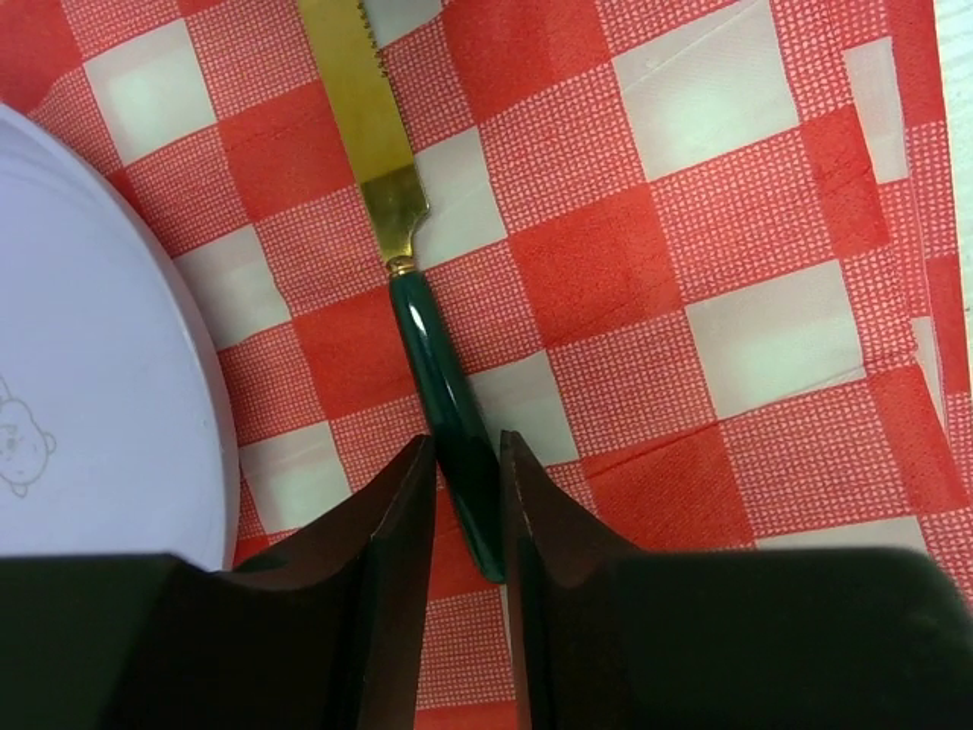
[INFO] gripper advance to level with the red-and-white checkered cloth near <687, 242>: 0.024 m
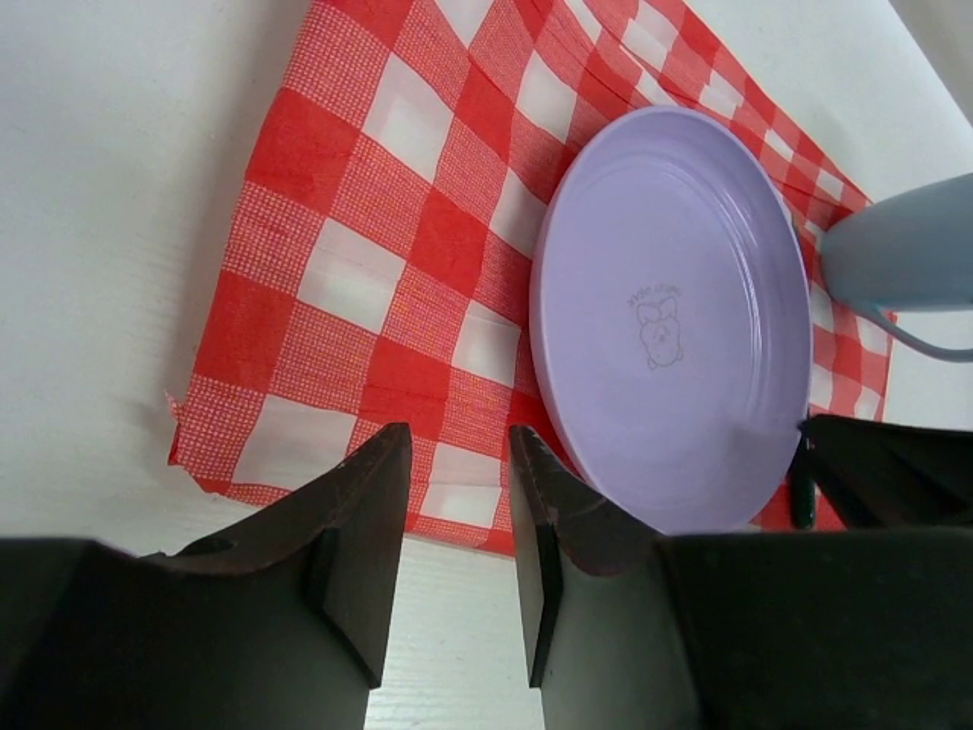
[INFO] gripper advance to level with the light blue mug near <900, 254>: 0.197 m
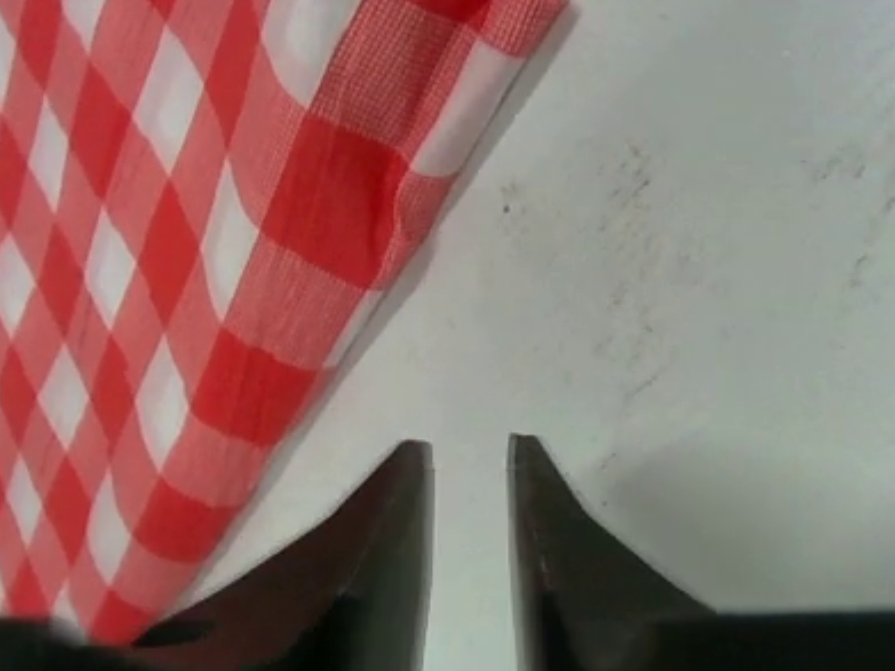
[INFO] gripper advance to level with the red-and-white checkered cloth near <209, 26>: 0.135 m
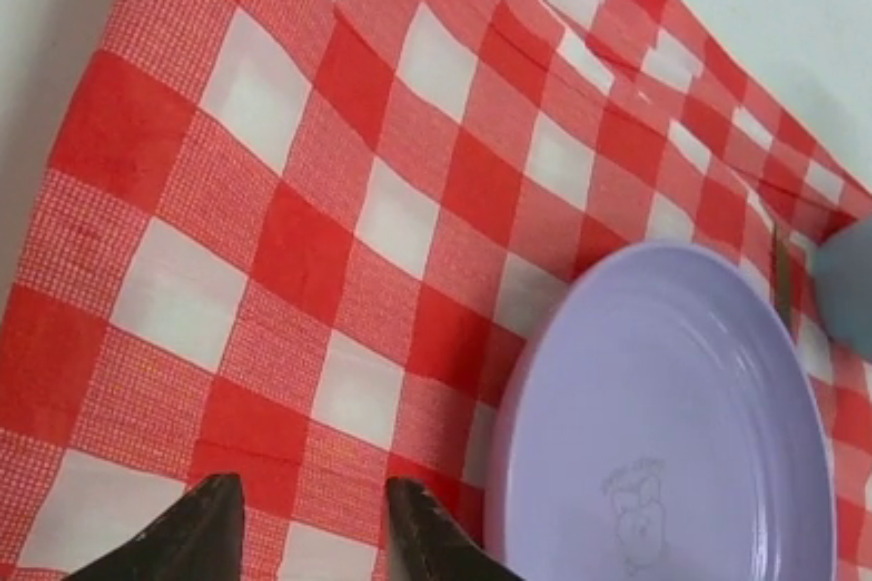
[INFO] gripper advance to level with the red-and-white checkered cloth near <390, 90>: 0.154 m
